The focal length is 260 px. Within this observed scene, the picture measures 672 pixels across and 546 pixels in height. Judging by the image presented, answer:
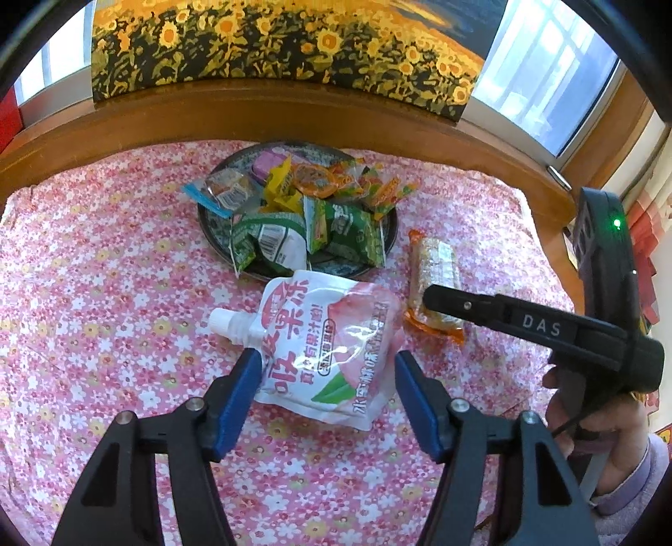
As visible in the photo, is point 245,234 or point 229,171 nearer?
point 245,234

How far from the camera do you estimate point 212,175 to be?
190 mm

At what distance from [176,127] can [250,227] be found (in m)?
0.167

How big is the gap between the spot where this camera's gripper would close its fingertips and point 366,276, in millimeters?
89

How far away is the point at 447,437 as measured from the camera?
0.062m

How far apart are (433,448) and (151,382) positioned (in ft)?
0.501

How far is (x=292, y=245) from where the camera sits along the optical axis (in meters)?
0.163

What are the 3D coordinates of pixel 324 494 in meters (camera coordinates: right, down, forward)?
(-0.001, 0.121, 0.114)

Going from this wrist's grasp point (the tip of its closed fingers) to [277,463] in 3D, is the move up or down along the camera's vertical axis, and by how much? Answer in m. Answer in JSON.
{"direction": "down", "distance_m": 0.067}

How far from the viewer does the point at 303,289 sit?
0.411ft

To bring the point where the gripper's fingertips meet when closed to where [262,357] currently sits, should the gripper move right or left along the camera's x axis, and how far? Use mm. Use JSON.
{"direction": "left", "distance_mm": 30}

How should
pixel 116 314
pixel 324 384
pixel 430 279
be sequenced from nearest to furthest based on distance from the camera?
pixel 324 384, pixel 116 314, pixel 430 279

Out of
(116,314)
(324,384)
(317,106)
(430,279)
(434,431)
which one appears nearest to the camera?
(434,431)

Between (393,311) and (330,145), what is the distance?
22.3cm

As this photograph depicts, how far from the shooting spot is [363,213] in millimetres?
189

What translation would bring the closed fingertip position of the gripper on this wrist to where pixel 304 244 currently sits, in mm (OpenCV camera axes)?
(-14, -63, 39)

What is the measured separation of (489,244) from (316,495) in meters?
0.324

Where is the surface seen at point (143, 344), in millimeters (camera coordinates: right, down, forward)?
(-118, 38, 132)

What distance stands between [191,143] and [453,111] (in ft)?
1.137

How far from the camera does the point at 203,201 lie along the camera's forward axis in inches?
6.86

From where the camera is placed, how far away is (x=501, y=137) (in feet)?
1.206

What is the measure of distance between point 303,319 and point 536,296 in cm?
30.1

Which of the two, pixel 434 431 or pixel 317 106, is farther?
pixel 317 106

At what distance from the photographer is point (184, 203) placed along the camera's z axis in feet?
0.633

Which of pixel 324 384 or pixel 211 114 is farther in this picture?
pixel 211 114

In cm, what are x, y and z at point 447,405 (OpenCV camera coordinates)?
(4.1, 4.0, 7.4)

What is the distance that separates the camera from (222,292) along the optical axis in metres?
0.166
